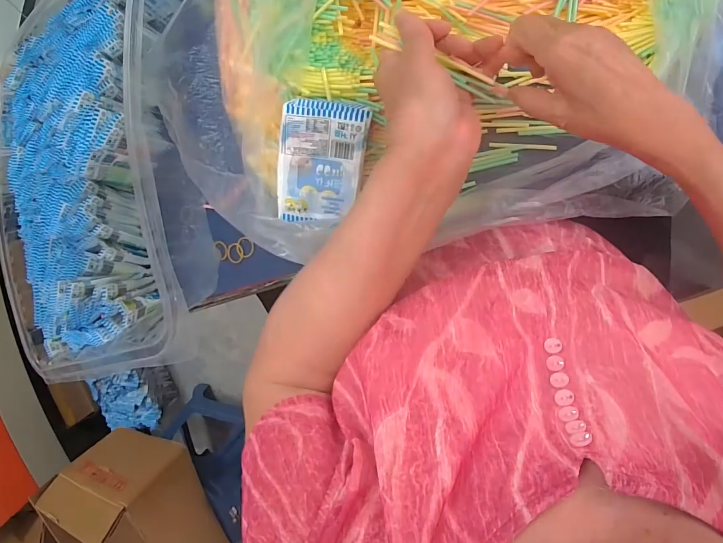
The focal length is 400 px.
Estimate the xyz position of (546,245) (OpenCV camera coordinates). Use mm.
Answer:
(149, -20, 296)

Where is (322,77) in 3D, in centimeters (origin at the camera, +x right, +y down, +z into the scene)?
(-4.2, -16.6, 31.9)

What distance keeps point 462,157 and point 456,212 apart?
0.074 m

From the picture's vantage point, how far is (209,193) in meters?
0.342

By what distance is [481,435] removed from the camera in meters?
0.188

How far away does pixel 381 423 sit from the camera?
19.7 centimetres

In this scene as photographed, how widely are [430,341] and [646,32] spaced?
1.126 ft

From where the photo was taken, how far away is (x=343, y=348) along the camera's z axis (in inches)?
10.72

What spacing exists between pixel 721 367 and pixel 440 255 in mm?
229

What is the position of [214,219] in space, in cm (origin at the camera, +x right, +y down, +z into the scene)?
(-16.4, -5.2, 41.5)

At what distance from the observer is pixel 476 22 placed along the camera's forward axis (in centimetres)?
29.8

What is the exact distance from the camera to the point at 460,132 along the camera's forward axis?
238 millimetres

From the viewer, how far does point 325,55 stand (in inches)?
12.34

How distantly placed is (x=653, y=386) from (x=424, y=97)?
8.59 inches

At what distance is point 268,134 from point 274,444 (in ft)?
0.841

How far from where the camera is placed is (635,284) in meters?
0.259

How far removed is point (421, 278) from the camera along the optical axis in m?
0.319
